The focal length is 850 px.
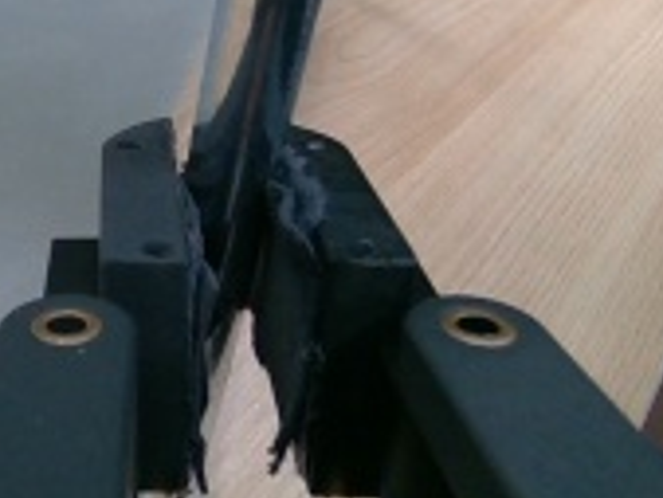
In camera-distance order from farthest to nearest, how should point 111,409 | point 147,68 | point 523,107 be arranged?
point 523,107 > point 147,68 > point 111,409

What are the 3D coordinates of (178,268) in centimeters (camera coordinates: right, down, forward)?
(-1.4, 0.2, 7.8)

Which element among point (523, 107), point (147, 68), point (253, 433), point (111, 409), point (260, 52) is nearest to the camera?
point (111, 409)

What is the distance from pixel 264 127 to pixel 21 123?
0.17 m

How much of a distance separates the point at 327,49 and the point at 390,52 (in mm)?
24

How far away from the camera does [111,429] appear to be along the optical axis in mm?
61

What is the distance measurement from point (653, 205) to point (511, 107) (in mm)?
54

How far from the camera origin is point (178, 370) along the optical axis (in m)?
0.08

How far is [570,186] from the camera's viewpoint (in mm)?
282

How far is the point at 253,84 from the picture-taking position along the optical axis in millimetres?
87

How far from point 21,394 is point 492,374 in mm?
37

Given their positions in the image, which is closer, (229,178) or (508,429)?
(508,429)

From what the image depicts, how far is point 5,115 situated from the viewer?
9.22 inches

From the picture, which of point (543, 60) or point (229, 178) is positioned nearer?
point (229, 178)

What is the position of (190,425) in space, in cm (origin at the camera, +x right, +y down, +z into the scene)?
(-1.4, 1.7, 8.2)

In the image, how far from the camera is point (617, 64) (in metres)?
0.35

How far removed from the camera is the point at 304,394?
8.6cm

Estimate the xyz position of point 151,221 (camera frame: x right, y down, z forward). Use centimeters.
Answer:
(-1.8, -0.3, 8.4)

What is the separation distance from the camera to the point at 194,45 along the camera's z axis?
286 mm

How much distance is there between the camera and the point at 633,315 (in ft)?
0.80

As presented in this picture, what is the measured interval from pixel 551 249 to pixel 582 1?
0.17m

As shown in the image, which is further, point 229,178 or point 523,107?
point 523,107

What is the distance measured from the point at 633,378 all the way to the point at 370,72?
13.1cm
